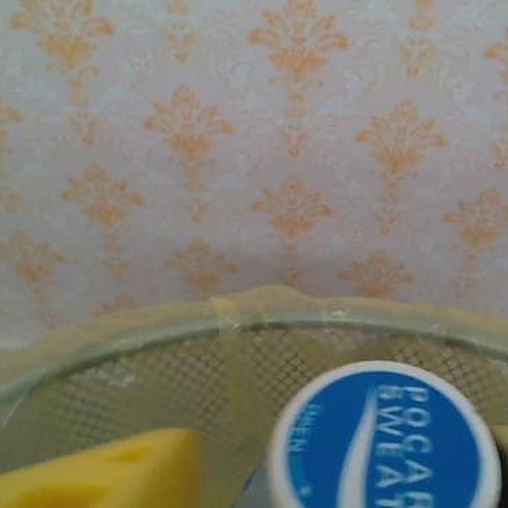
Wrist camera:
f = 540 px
How much left-right adjustment before the fingers are lined up with the blue label seen at (383, 462) in m? Return JSON. Count right as positive. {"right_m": 0.008}
What is the separation between the fingertips and the blue-capped bottle seen at (375, 490) in m? Return JSON. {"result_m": 0.020}
